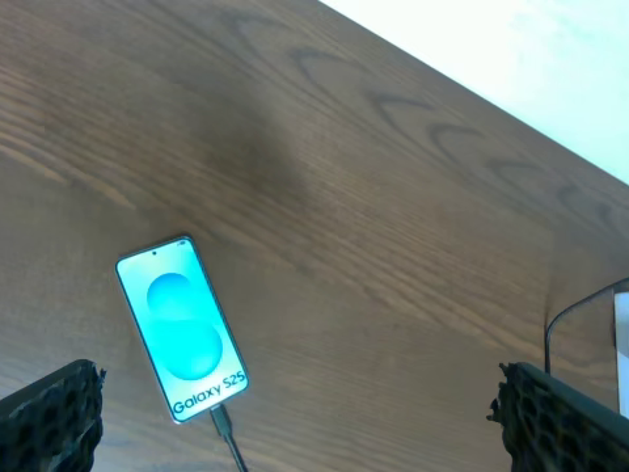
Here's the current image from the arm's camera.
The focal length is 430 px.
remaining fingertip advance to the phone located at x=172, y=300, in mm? Still 232 millimeters.
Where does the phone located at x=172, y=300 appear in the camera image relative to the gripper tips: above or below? The phone located at x=172, y=300 appears above the gripper tips in the camera image.
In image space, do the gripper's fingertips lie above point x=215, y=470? Yes.
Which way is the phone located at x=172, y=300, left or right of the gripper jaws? Pretty sure it's left.
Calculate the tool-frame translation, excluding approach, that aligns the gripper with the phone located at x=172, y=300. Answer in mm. The gripper should go 109 millimeters left and 138 millimeters down.
